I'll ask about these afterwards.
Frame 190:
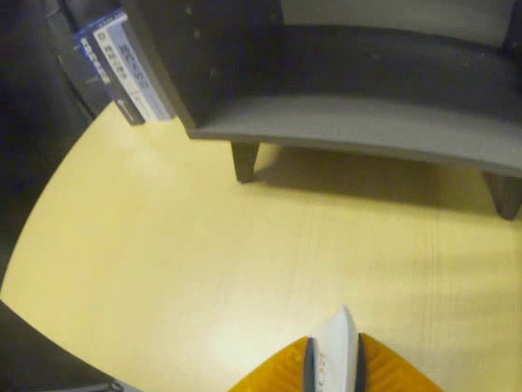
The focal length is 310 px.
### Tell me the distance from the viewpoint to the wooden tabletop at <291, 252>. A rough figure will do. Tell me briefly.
I'd say 12in.

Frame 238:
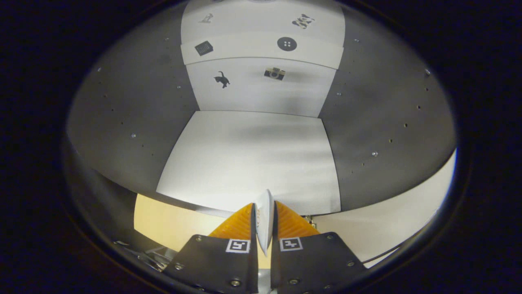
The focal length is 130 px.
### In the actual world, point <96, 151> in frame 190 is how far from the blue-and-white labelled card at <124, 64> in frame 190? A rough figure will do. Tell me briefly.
Roughly 8in in a straight line.

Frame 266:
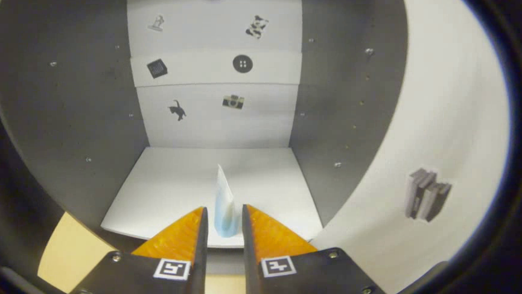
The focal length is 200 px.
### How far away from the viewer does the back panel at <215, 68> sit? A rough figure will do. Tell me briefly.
Roughly 14in from the viewpoint.

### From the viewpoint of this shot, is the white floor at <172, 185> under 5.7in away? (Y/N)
N

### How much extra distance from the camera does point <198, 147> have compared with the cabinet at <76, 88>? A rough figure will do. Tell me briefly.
Point <198, 147> is 11in farther back.

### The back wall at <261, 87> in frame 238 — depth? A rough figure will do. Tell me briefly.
Looks like 11in.

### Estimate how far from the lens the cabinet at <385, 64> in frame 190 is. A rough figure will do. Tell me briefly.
Maybe 12in.

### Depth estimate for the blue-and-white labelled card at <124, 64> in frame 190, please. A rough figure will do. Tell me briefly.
It's roughly 17in from the lens.

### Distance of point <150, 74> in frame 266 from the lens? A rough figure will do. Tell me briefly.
About 13in from the camera.

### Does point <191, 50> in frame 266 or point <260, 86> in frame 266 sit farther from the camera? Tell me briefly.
It's point <260, 86> in frame 266.

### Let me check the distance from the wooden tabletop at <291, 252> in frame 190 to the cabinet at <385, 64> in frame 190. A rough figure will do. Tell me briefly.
It comes to 10in.

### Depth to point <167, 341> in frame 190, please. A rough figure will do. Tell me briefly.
About 11in from the camera.

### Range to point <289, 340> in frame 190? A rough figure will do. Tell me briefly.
It's roughly 10in from the lens.

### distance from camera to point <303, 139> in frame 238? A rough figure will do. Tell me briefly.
It's roughly 11in from the lens.

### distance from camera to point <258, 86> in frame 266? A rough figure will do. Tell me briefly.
Estimated at 15in.

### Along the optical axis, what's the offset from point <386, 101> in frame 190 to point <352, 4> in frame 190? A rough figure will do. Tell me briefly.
Roughly 5in farther from the camera.

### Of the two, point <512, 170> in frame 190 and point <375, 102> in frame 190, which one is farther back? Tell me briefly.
It would be point <375, 102> in frame 190.

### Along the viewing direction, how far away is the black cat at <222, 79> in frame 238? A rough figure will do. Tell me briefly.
10in, roughly.

